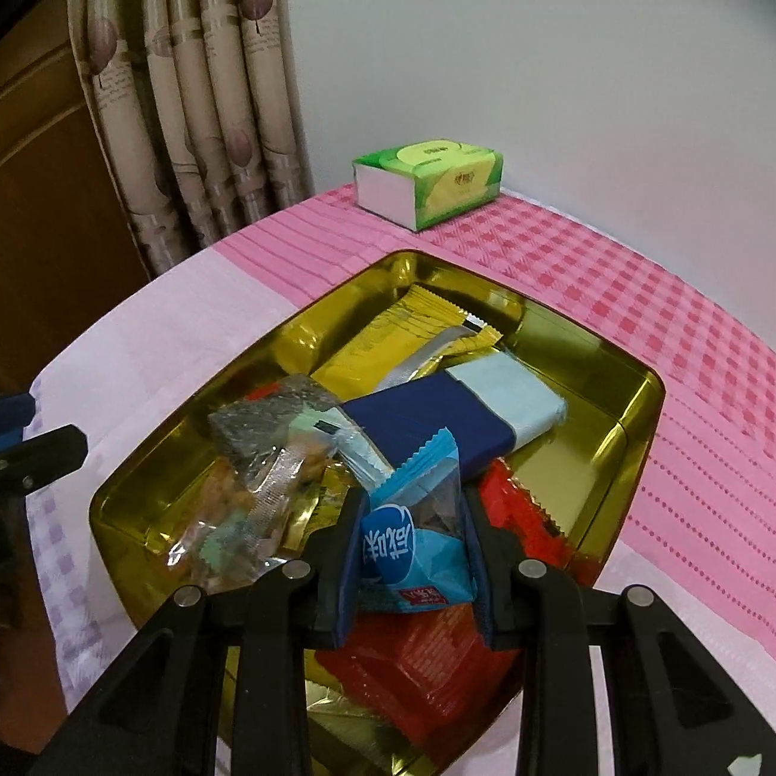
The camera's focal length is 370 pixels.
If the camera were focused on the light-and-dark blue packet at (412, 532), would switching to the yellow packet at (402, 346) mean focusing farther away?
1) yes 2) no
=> 1
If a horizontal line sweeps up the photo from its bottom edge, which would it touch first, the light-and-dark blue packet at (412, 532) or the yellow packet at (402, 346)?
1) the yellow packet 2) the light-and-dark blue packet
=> 2
